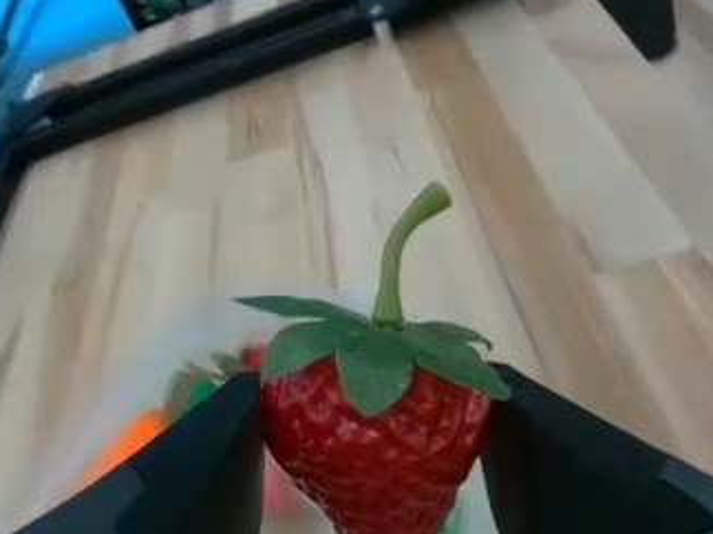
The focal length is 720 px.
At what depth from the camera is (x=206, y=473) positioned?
0.231 ft

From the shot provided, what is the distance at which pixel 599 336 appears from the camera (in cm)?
29.6

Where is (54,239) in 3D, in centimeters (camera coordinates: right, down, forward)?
(-20.8, -1.9, 47.7)

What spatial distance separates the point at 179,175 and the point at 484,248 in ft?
0.77

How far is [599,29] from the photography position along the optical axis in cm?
46.0

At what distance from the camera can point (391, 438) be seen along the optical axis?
3.61 inches

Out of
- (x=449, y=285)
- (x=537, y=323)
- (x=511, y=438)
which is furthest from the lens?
(x=449, y=285)

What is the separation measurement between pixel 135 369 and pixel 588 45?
1.083 ft

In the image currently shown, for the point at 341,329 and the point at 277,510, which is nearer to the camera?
the point at 341,329

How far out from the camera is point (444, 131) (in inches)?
16.94

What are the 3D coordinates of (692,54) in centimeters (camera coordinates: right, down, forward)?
(18.6, -11.9, 41.4)

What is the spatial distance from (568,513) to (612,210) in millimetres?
288

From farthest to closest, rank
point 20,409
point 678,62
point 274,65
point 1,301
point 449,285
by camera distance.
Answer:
point 274,65 → point 1,301 → point 678,62 → point 20,409 → point 449,285

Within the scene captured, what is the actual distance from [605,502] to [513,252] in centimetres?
28.0

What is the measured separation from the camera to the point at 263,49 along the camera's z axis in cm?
55.2

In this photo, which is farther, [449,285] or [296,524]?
[449,285]

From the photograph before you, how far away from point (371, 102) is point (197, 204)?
134 mm

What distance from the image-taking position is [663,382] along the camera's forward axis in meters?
0.27

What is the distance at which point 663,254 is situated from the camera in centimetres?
31.7

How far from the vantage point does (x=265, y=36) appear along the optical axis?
58.7 centimetres

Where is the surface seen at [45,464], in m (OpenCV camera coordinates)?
(-0.150, 0.095, 0.331)

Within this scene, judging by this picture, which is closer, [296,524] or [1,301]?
[296,524]

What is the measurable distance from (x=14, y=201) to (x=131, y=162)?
4.01 inches
